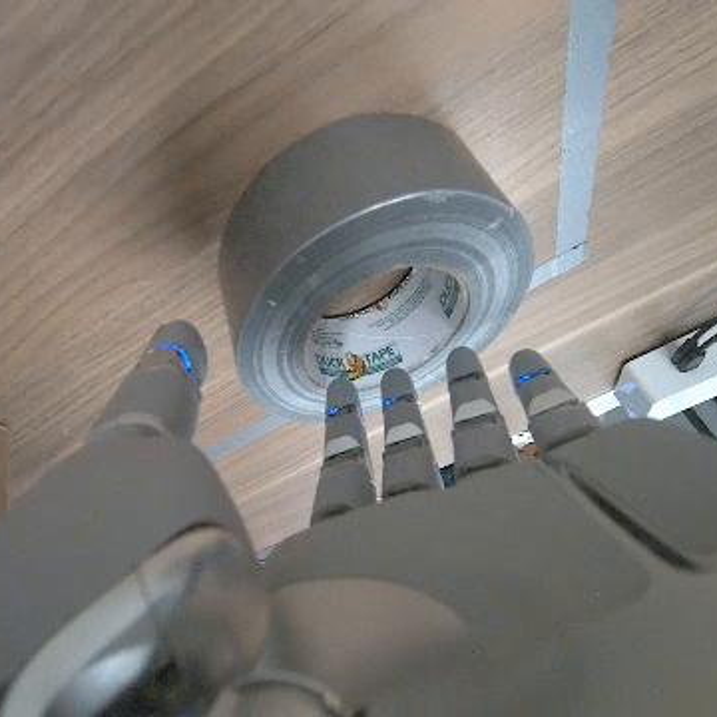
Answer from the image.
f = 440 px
Tell me the width of the grey duct tape roll in the real world. No need to be exact. Say it as you would aloud. One hundred sixteen millimetres
What's the z-distance of the grey duct tape roll from the camera? No need to be exact. Say it as you would aloud. One hundred forty-nine millimetres
